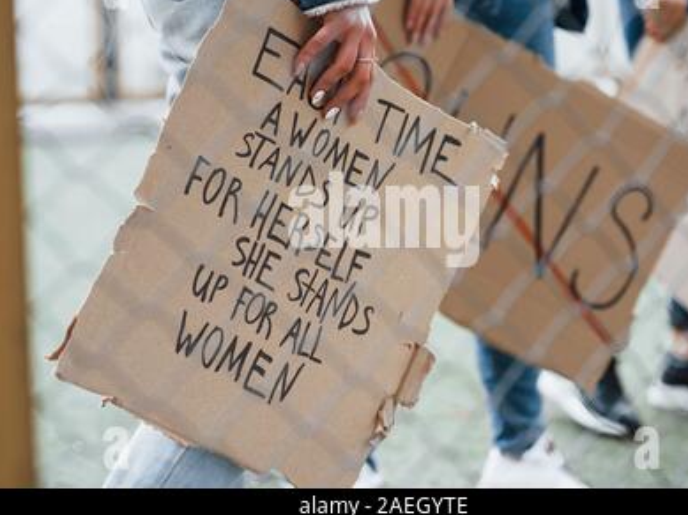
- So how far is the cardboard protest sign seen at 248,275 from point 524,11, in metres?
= 1.158
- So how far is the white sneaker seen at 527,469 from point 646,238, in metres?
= 0.529
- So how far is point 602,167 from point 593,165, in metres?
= 0.019
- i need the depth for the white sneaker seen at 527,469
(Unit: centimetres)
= 400.5
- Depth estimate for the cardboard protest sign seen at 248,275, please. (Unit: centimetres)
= 289.8
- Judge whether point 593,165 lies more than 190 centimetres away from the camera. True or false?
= True
